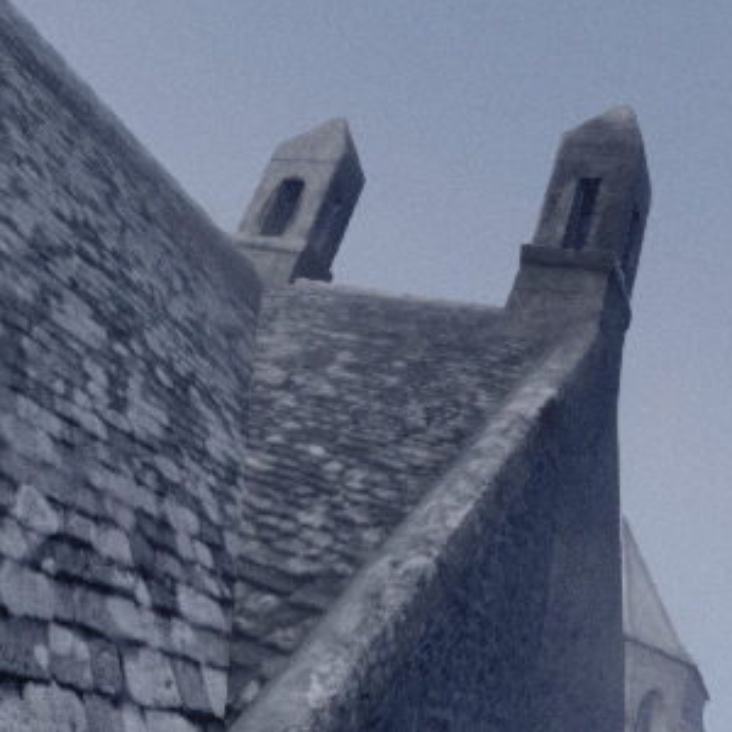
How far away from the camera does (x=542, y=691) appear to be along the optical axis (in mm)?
10450

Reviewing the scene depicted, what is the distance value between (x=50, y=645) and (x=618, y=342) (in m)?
9.54

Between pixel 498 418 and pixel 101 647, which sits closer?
pixel 101 647

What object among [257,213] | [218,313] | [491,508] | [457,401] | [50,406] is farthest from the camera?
[257,213]

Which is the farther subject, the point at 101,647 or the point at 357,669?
the point at 357,669

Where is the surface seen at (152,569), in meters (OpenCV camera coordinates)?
(-1.34, 1.21, 5.11)

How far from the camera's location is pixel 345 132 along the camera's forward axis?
617 inches

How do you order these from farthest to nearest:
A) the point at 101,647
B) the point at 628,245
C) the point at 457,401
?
the point at 628,245, the point at 457,401, the point at 101,647

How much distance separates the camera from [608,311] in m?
11.2

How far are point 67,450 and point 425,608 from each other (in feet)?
8.80

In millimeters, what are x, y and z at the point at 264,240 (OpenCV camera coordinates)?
(-1950, -2467, 14758)

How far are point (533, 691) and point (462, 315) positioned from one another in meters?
4.93

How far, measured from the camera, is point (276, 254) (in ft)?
47.2

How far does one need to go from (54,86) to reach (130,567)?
6690mm

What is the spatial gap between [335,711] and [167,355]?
12.0 ft

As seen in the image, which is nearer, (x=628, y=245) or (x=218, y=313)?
(x=218, y=313)

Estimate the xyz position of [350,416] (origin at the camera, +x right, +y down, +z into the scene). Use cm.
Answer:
(-19, 48, 883)

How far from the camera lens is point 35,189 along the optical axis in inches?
254

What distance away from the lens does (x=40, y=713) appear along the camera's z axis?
3.58m

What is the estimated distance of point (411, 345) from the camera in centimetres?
1088

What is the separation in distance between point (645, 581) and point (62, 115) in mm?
30086

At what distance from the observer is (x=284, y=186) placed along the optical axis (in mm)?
15426

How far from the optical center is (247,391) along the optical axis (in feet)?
30.5
